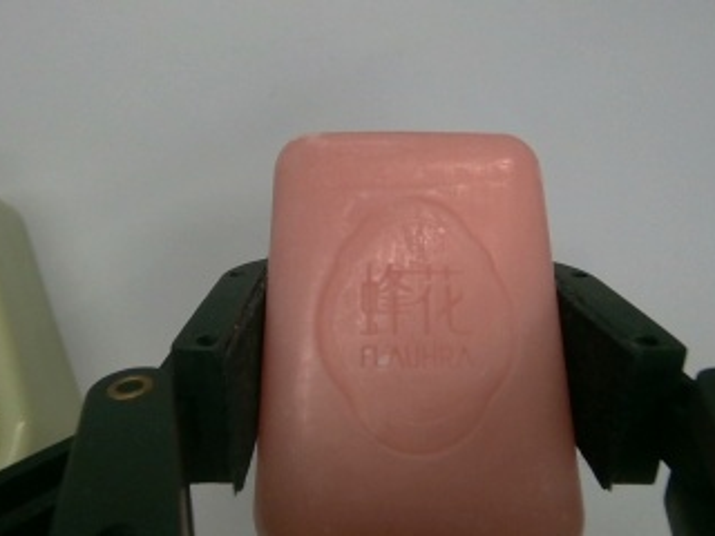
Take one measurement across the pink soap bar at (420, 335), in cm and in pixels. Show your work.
True span: about 4.9 cm
Edge pixels: (267, 335), (559, 335)
Apparent span = 559 - 267 = 292 px
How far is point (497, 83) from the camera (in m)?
0.222
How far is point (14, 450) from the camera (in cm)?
12.2
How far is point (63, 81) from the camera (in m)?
0.213
